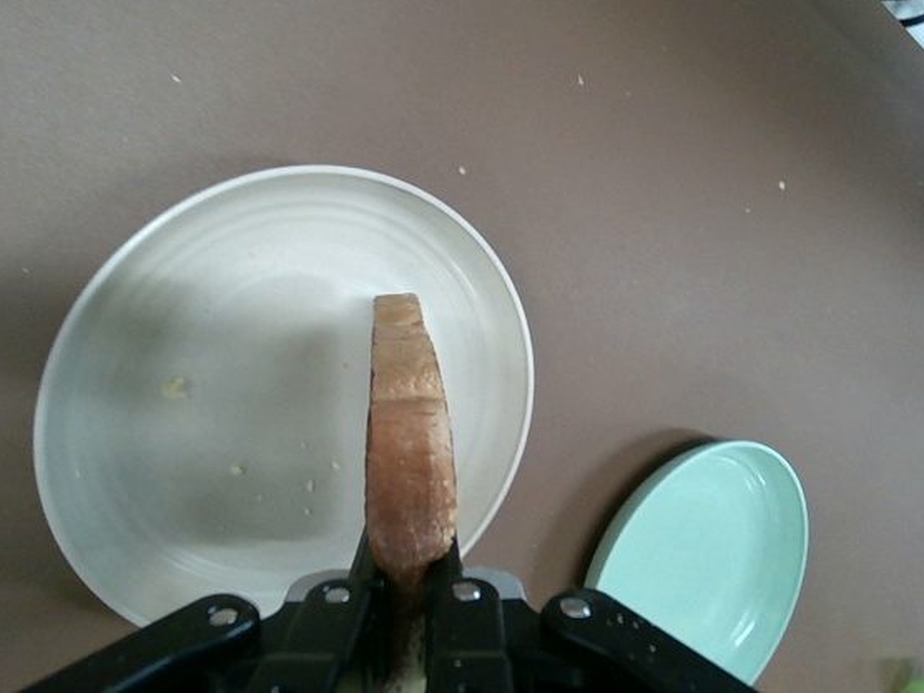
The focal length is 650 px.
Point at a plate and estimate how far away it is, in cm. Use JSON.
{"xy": [205, 394], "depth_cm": 25.7}
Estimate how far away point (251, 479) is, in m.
0.272
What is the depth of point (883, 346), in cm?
51.5
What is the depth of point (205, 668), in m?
0.102
